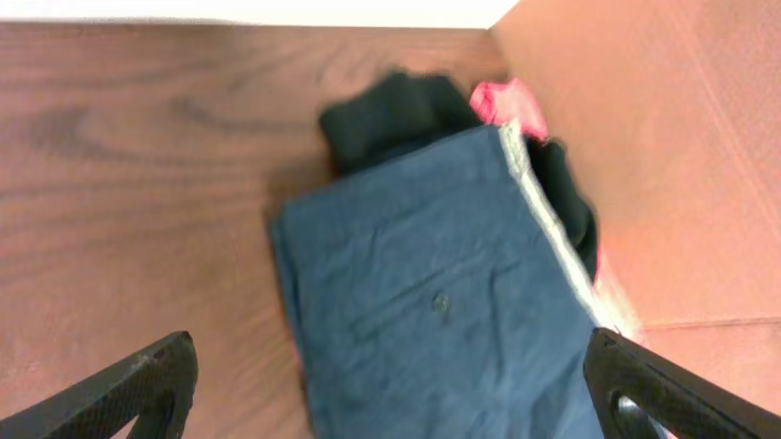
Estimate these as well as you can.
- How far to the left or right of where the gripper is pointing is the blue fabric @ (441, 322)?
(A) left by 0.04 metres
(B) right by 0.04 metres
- B
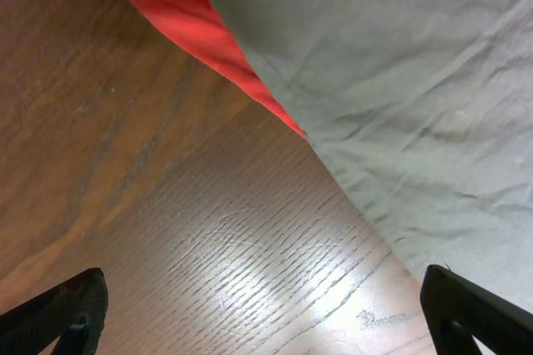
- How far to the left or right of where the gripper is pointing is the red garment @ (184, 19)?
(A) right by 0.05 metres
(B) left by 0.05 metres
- B
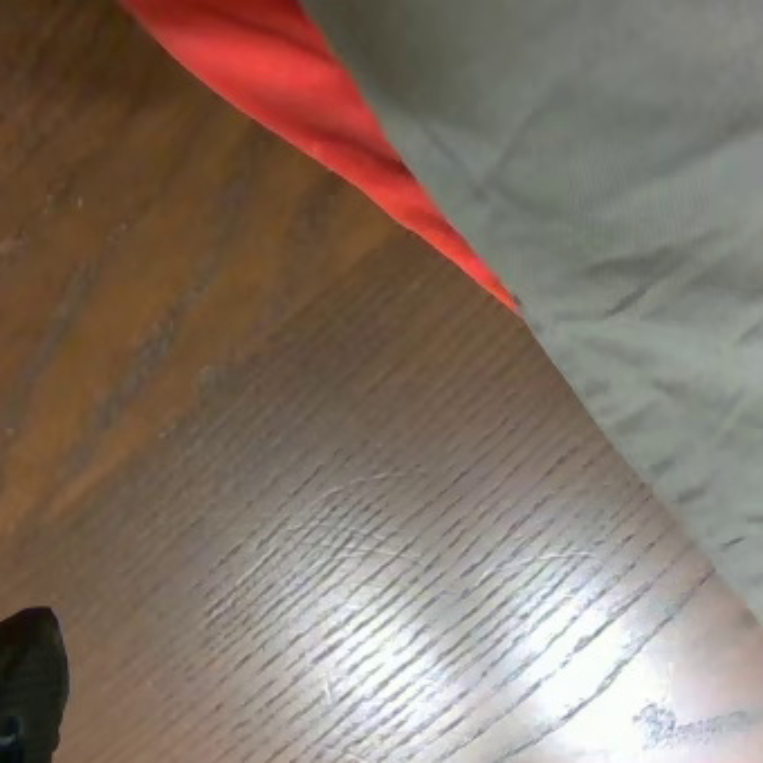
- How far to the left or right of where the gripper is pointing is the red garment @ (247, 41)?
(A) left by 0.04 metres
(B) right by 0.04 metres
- A
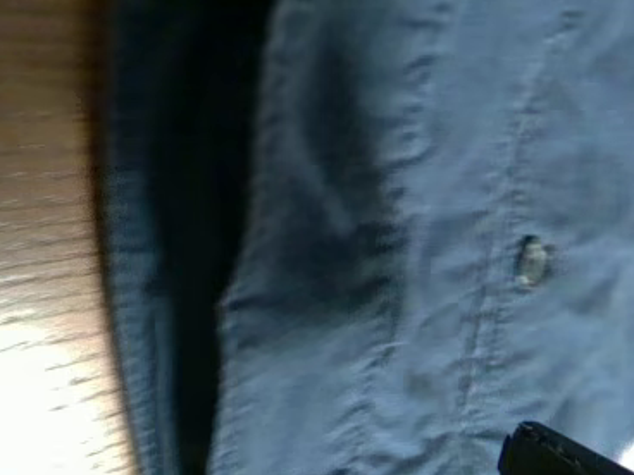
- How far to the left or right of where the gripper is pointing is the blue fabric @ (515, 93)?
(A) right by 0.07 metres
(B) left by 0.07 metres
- A
